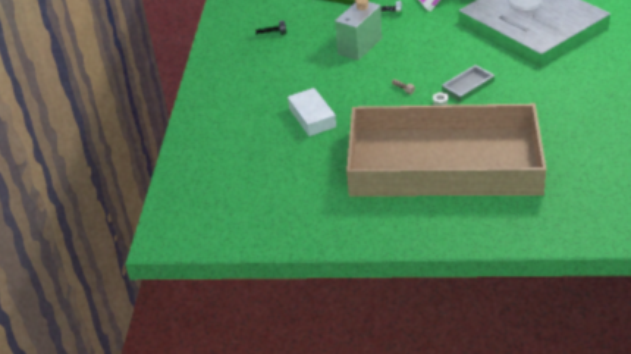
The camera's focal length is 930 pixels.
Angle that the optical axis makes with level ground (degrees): 41 deg
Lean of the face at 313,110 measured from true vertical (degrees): 90 deg
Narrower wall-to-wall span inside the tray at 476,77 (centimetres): 3.0 cm
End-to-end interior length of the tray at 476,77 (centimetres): 6.2 cm
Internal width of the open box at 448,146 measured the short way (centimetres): 12.1 cm
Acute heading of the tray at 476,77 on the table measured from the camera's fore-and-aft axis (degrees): 55 deg
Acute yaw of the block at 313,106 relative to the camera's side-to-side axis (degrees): 66 deg
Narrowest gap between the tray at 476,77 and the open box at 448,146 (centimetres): 5.9 cm
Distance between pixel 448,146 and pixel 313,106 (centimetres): 19.5 cm
